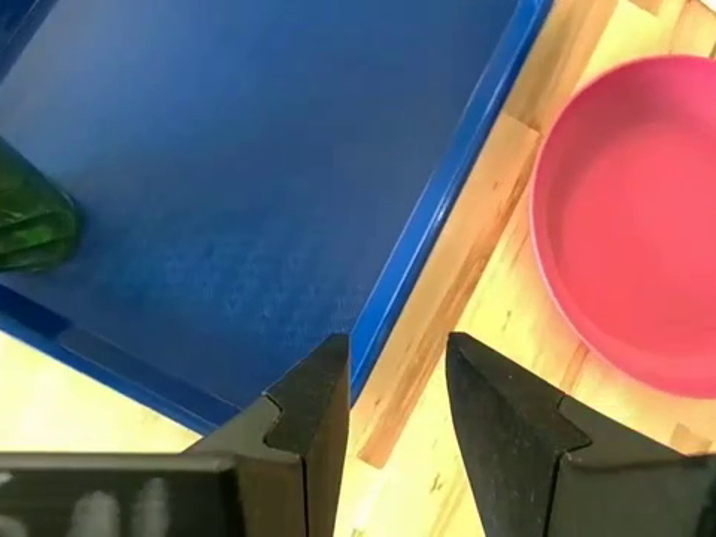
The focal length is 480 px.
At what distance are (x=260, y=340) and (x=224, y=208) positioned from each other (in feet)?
0.322

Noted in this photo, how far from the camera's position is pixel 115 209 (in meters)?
0.339

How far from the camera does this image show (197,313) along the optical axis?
336 mm

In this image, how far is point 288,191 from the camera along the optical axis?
0.352 metres

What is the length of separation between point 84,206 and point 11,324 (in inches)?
3.54

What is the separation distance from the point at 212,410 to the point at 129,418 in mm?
58

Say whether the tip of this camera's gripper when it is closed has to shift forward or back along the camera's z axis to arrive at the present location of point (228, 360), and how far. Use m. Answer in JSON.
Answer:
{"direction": "forward", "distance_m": 0.224}

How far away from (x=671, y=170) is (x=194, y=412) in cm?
40.4

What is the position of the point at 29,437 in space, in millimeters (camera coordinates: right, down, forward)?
(-216, 111, 314)

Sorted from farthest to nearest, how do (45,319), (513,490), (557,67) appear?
(557,67) → (45,319) → (513,490)

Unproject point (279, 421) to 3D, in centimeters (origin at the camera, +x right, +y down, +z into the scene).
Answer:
(-1.1, 2.1, 6.6)

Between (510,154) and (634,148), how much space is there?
103 millimetres

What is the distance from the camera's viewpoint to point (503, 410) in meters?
0.075

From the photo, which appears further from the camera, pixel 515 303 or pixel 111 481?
pixel 515 303

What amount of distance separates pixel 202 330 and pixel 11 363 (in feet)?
0.410

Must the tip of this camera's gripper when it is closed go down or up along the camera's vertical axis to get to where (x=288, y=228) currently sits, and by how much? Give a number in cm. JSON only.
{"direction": "up", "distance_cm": 4.8}

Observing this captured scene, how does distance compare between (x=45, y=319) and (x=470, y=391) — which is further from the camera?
(x=45, y=319)

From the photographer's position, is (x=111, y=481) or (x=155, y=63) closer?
(x=111, y=481)

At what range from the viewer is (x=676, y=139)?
38.8 cm

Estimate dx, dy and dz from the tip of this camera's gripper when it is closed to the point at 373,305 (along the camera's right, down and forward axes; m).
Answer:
(0.000, 0.006, 0.233)

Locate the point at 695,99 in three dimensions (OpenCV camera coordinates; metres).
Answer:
(0.269, -0.135, 0.381)

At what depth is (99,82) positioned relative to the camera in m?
0.349

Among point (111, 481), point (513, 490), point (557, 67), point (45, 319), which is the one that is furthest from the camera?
point (557, 67)

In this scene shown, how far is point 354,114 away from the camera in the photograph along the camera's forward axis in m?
0.365

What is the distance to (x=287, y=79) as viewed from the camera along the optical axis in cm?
36.3

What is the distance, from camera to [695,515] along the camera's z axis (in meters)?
0.039

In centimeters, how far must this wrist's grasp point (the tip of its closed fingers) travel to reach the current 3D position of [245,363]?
24.6
